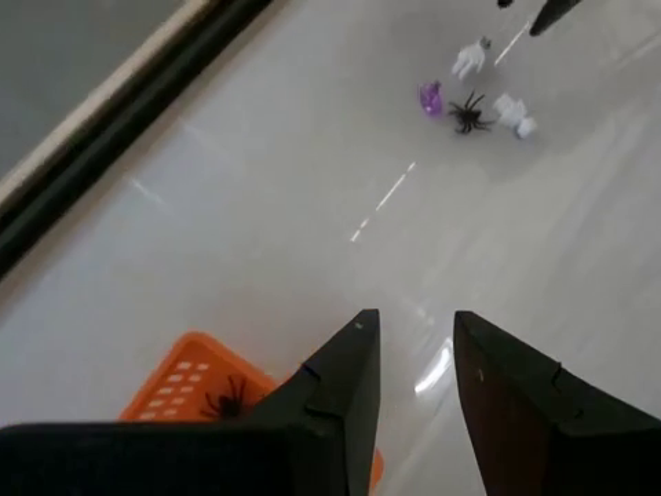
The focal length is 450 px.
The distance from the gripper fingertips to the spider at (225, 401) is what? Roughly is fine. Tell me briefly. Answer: About 18 cm from the spider at (225, 401).
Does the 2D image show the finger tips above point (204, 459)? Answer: Yes.
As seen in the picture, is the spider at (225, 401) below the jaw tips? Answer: Yes.
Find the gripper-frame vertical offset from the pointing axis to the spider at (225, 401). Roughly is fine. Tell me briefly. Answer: Go 11 cm down.
